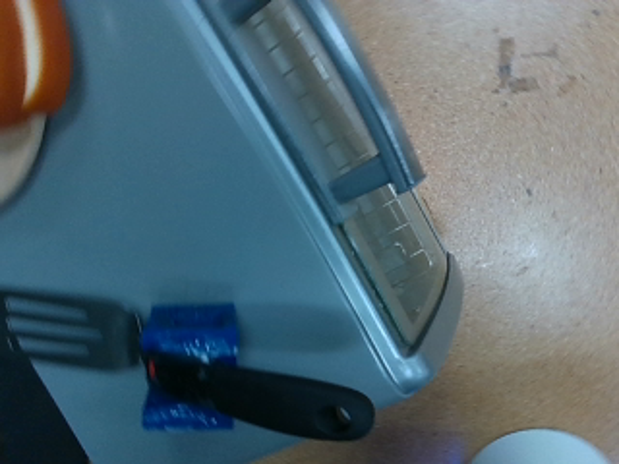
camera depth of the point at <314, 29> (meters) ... 0.264
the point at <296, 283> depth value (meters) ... 0.294
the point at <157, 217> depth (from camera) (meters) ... 0.299
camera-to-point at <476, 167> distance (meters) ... 0.511
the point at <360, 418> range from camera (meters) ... 0.236
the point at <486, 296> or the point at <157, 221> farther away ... point at <486, 296>
